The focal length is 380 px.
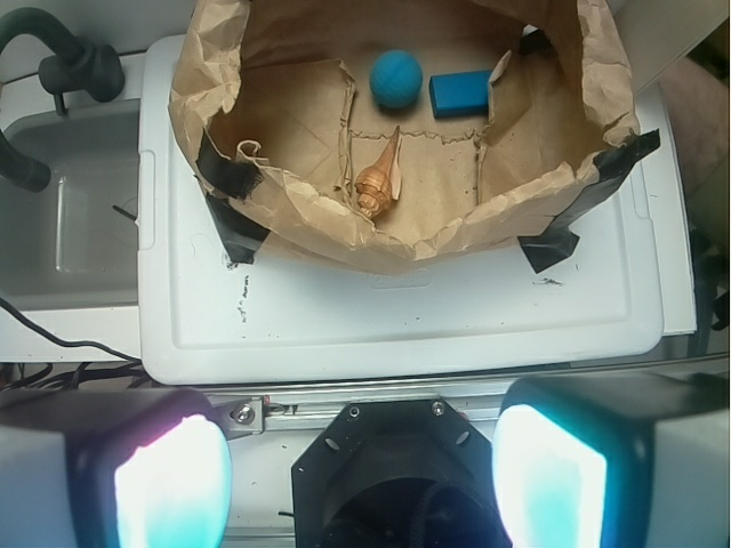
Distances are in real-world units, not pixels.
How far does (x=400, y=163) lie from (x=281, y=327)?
0.527 ft

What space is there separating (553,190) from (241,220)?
155 millimetres

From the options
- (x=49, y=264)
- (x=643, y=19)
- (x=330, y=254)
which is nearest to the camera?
(x=330, y=254)

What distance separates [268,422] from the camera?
0.298 meters

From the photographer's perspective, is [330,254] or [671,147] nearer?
[330,254]

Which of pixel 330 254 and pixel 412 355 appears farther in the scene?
pixel 412 355

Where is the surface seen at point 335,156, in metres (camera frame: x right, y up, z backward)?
(-0.010, 0.098, -0.300)

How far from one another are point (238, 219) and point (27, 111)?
318mm

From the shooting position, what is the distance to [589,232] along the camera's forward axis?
29.5cm

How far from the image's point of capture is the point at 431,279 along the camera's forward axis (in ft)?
0.969

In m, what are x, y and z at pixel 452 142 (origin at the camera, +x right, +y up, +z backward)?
(0.085, 0.111, -0.302)

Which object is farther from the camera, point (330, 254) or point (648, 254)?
point (648, 254)

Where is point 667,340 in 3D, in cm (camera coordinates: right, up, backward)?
(26.7, -5.1, -29.3)

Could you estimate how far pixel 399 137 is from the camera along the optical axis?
0.981ft

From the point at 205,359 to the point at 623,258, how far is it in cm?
34.5

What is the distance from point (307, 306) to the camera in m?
0.296

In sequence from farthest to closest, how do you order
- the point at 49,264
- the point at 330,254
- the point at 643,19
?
the point at 49,264
the point at 643,19
the point at 330,254

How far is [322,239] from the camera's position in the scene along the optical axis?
0.175 m

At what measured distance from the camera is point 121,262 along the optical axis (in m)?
0.331

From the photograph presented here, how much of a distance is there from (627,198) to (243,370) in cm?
34.2

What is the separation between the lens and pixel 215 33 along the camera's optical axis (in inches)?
7.66

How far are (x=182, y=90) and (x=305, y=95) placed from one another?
0.421 feet

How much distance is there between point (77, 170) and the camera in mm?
342
